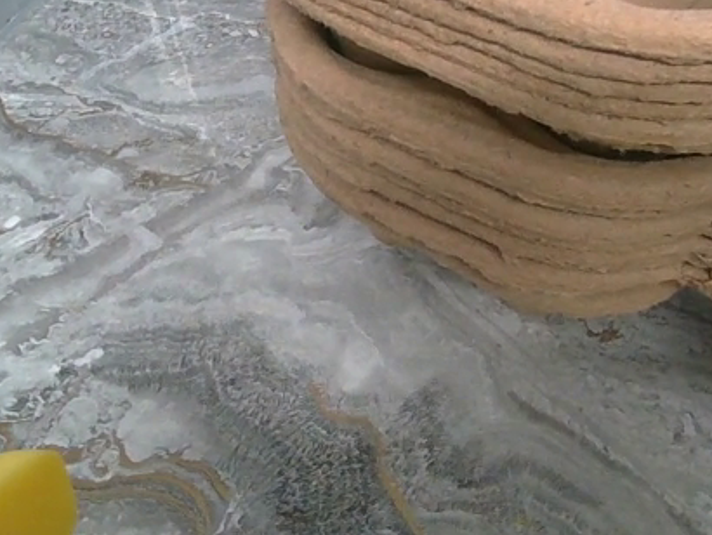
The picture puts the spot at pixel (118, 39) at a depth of 28.3 cm.
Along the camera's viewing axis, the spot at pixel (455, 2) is 9.2 cm out.
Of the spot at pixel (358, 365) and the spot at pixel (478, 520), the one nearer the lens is the spot at pixel (478, 520).
